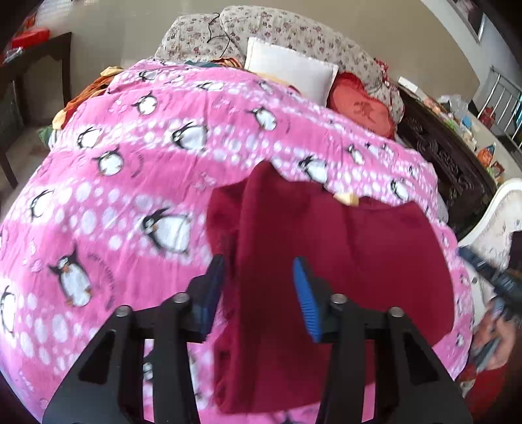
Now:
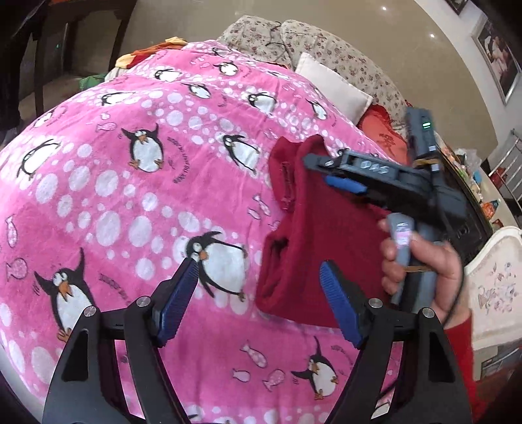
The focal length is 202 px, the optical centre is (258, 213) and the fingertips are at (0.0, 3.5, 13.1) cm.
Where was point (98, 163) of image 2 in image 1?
[46, 311]
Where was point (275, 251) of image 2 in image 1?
[222, 358]
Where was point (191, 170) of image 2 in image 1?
[118, 287]
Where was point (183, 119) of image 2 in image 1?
[97, 219]
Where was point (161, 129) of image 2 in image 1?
[79, 246]
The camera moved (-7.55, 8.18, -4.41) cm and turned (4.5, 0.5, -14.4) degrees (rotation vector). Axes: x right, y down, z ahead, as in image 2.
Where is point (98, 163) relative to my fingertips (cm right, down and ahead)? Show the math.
In image 1: (46, 311)
Lens distortion: too large to triangulate
Estimated depth ≈ 11.7 cm
Right of the camera ≈ -12.6 cm
Down from the camera ≈ -3.9 cm
From the fingertips = (right, down, depth) - fingertips = (-12.6, -3.9, 11.7) - (0.0, 3.5, 13.1) = (-12.6, -7.4, -1.4) cm
Would the fingertips close on that exact spot? no
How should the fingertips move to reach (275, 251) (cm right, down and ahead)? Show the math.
In image 1: (222, 358)
Lens distortion: too large to triangulate
Estimated depth ≈ 16.4 cm
Right of the camera = (x - centre x) * depth / focal length = (275 - 258) * 16.4 / 202 = 1.4 cm
Down from the camera = (y - centre y) * depth / focal length = (251 - 213) * 16.4 / 202 = 3.1 cm
From the fingertips = (right, down, depth) - fingertips = (1.4, 3.1, 16.4) - (0.0, 3.5, 13.1) = (1.4, -0.4, 3.3) cm
Would the fingertips close on that exact spot? no
